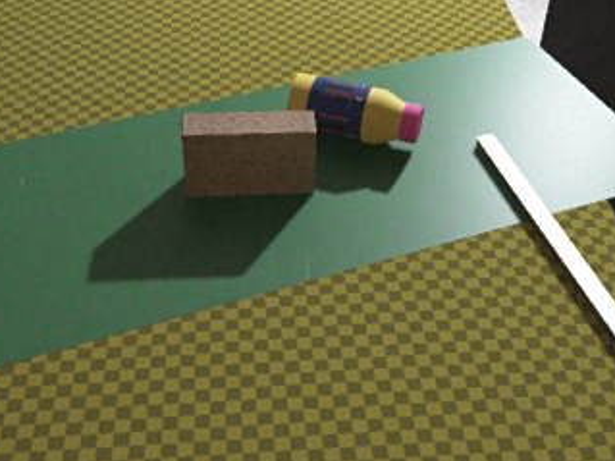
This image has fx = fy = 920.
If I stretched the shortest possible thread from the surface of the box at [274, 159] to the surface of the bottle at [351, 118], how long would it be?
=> 3.3 cm.
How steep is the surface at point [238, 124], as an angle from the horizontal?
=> 1 degree.
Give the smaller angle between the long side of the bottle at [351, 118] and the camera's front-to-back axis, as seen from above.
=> 73 degrees.
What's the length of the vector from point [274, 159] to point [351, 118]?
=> 8.0 cm.
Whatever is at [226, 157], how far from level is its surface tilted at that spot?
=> 90 degrees.
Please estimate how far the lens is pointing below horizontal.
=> 43 degrees.
